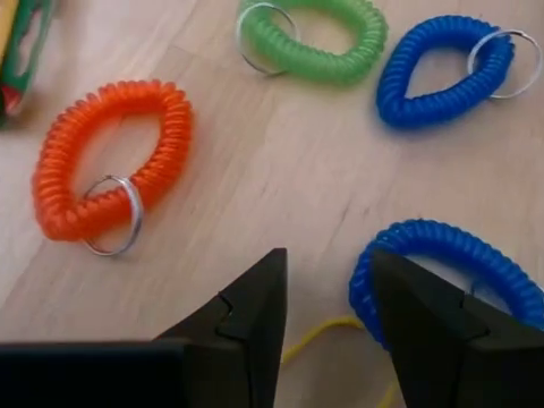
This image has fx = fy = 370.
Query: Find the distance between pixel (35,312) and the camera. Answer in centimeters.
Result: 11.3 cm.
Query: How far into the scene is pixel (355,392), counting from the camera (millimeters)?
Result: 106 mm.
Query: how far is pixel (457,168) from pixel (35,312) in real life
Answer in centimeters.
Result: 14.2 cm.
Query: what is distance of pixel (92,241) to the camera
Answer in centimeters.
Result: 11.8 cm.
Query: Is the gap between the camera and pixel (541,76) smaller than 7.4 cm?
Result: No.
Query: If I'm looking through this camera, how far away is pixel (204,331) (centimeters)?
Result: 6.2 cm.
